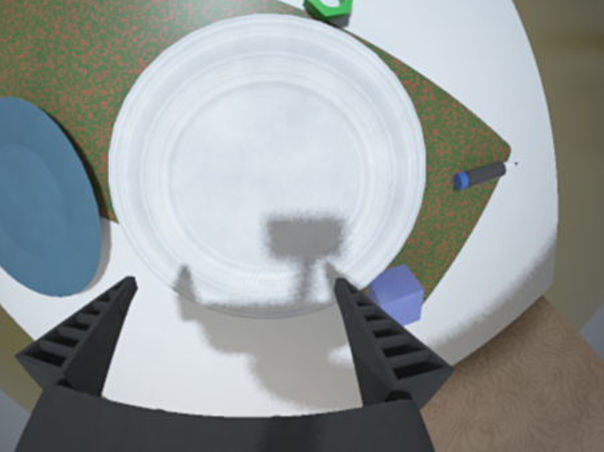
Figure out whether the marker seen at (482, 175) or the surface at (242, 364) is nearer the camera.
the marker seen at (482, 175)
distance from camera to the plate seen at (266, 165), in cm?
20.4 centimeters
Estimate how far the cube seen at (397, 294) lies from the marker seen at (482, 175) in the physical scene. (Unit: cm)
13.4 centimeters
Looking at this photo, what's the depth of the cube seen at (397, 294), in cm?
24.0 centimeters
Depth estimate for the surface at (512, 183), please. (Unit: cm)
25.5 centimeters
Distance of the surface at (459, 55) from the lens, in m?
0.189 meters
